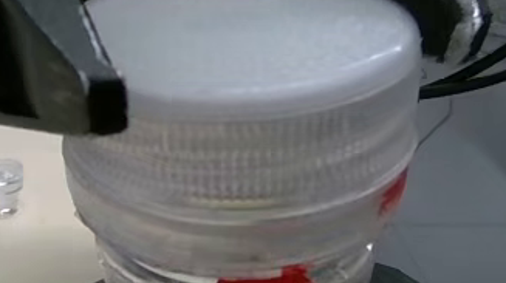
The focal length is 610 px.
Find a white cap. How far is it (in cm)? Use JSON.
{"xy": [314, 68], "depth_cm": 5.5}
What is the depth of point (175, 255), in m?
0.058
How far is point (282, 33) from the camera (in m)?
0.062
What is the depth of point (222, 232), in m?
0.055
